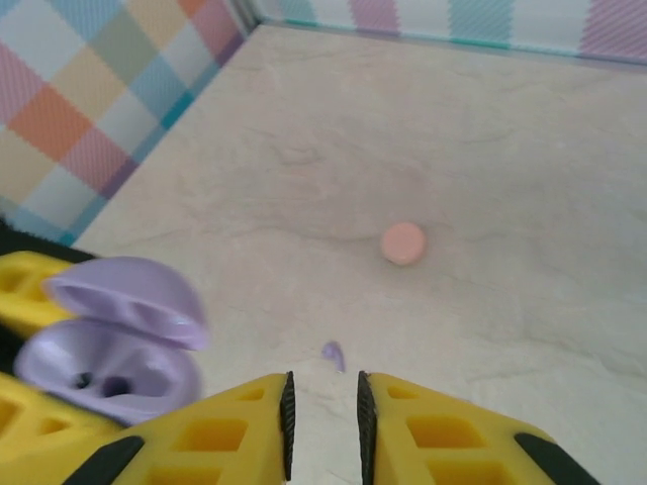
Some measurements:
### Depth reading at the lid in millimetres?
103

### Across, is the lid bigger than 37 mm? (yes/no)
no

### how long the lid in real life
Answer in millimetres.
40

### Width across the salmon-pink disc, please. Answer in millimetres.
48

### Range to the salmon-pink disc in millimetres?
438

